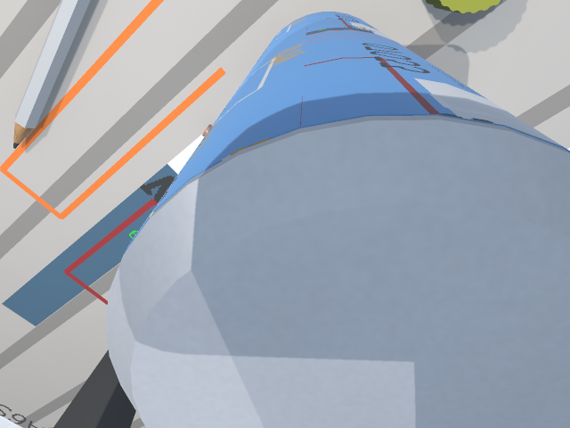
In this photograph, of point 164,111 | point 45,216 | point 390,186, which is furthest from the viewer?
point 45,216

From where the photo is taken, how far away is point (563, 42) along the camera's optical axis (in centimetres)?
13.7

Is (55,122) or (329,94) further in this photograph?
(55,122)

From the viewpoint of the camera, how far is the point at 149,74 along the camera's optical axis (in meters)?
0.151

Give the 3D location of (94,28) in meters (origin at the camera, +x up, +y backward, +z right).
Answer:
(0.070, -0.144, -0.072)

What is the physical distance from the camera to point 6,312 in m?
0.226

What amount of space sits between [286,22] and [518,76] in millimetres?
90

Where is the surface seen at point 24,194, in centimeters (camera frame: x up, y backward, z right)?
(0.9, -18.3, -12.5)

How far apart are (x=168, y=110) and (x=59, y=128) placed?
0.165 ft

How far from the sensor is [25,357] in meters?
0.246

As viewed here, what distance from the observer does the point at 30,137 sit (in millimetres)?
168

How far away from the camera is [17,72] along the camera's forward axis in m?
0.154

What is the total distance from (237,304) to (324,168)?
0.040 feet

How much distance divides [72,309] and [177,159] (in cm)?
12.2

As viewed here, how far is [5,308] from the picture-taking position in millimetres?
224

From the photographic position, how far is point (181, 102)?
156mm

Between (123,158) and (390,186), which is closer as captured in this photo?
(390,186)
